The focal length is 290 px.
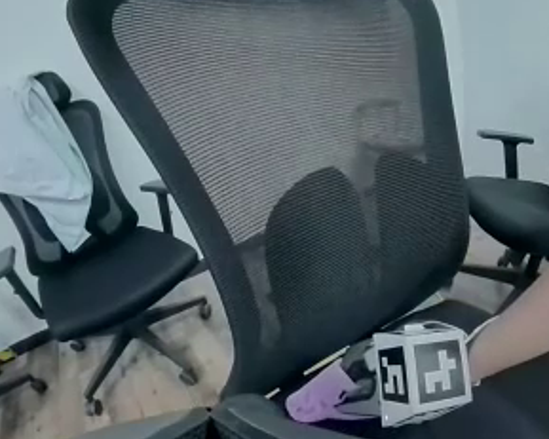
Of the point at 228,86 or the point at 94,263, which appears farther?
the point at 94,263

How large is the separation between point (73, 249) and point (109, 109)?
0.59 m

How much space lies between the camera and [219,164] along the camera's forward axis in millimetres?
281

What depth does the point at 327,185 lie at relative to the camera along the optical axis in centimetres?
34.2

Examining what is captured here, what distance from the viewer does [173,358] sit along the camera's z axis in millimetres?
904

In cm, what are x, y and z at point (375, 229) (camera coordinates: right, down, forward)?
(13.1, 1.0, 38.0)

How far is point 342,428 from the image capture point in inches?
12.97

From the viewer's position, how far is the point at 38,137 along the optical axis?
31.05 inches

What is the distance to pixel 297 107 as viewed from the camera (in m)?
0.33

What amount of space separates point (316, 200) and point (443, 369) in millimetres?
211

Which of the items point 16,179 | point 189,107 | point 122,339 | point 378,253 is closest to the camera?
point 189,107

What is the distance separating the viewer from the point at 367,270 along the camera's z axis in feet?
1.25

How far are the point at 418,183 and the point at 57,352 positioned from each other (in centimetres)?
150.3

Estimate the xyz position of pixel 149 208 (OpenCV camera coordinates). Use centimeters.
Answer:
(-52.9, -6.0, 115.4)

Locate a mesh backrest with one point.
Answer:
(301,139)

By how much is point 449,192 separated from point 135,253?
0.87 m

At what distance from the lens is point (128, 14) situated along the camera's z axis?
244 millimetres
